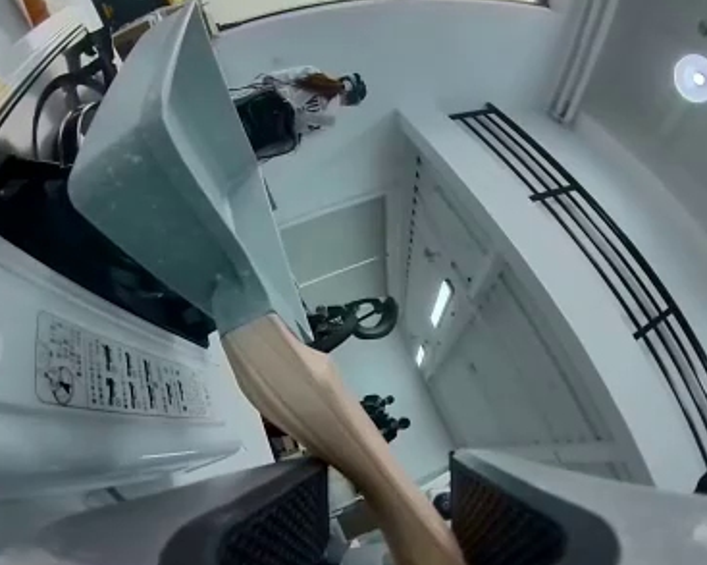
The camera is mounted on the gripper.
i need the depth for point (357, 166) About 3.61 m from the camera.
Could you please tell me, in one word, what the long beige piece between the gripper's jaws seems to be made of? Wood
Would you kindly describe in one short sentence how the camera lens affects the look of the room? The wide-angle lens makes the room look curved and distorted.
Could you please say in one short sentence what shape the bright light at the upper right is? The bright light at the upper right is round.
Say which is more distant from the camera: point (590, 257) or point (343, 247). Point (343, 247), it's more distant.
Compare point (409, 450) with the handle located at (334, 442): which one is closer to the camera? The handle located at (334, 442) is nearer.
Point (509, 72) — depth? Depth: 2.89 m.
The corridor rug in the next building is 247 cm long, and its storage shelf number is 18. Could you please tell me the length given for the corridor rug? The corridor rug is 247 cm long.
